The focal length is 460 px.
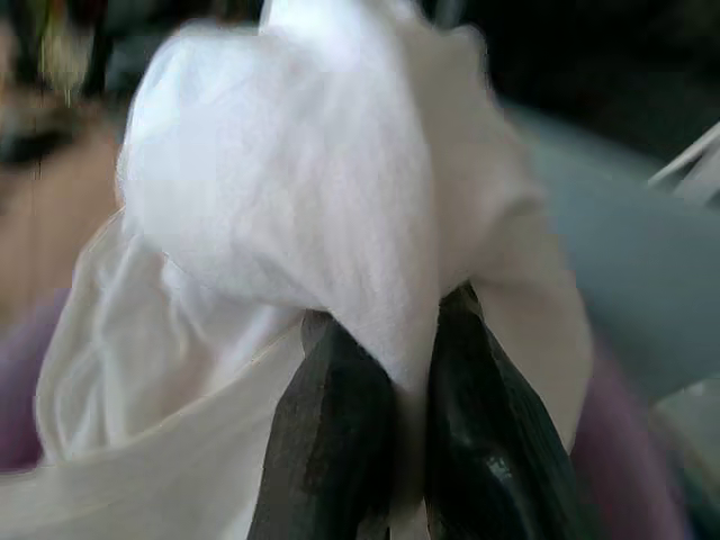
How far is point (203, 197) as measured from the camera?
0.257 ft

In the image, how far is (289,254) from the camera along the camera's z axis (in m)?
0.07

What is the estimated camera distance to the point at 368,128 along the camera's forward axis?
0.227 ft

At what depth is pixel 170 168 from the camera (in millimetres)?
86

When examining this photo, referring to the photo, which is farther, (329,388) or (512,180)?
(512,180)

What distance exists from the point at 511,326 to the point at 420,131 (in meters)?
0.06

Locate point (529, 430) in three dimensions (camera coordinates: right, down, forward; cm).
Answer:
(2.3, 2.2, 5.9)

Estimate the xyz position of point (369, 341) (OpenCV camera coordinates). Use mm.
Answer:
(2, 11, 63)

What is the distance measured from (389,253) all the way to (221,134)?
0.04m

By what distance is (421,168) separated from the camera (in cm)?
6.6

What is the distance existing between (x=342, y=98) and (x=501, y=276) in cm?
4.9

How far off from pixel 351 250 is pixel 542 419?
3.5 cm

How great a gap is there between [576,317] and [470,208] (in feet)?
0.20

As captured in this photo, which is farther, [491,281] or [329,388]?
[491,281]

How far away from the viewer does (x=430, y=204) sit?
6.6 centimetres

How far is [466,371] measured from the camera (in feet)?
0.20

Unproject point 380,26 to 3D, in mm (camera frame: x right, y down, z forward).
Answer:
(5, -43, 82)

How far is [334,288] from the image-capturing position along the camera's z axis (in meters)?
0.06

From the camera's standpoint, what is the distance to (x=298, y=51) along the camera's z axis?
85 mm
